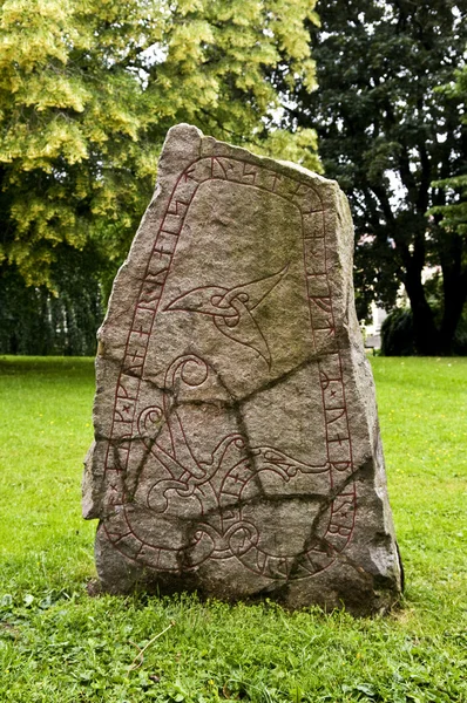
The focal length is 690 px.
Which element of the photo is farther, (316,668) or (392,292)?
(392,292)

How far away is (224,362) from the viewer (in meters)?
3.90

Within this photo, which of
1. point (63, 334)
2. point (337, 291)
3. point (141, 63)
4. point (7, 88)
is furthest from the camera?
point (63, 334)

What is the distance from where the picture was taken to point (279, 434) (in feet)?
12.7

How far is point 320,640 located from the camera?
348cm

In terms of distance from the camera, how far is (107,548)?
397 centimetres

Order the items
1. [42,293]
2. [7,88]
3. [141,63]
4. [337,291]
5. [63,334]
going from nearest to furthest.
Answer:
[337,291] < [7,88] < [141,63] < [42,293] < [63,334]

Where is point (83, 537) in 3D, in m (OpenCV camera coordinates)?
(-1.11, 1.38, 5.12)

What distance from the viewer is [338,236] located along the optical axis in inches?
151

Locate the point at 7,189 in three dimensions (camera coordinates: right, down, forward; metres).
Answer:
(-4.31, -3.10, 13.13)

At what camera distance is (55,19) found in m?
10.1

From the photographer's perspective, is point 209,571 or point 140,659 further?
point 209,571

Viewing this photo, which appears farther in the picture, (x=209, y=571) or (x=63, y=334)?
(x=63, y=334)

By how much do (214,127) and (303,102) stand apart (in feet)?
23.3

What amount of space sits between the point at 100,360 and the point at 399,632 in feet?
7.20

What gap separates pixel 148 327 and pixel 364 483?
1.49 meters

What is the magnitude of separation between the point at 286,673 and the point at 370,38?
1888 cm

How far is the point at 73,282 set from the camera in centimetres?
1812

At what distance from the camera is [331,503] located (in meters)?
3.84

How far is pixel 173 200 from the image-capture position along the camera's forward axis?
3.94 m

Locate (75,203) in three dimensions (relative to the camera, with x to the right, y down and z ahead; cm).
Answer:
(-295, -277, 1287)

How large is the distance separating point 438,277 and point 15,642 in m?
23.2

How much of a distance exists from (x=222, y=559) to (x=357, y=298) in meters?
18.5
